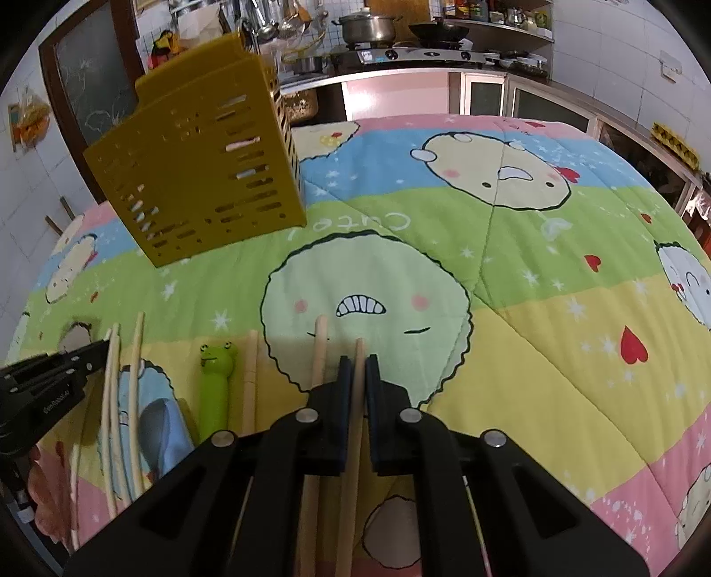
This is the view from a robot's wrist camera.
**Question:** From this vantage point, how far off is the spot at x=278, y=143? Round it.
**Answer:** 15 centimetres.

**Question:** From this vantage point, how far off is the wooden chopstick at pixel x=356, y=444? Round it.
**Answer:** 10 centimetres.

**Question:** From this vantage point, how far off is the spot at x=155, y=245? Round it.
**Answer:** 18 centimetres.

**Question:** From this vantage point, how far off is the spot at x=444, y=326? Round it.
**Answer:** 13 centimetres.

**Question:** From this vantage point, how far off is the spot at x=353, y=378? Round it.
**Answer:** 12 centimetres.

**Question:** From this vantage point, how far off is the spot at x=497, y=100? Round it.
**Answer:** 103 centimetres.

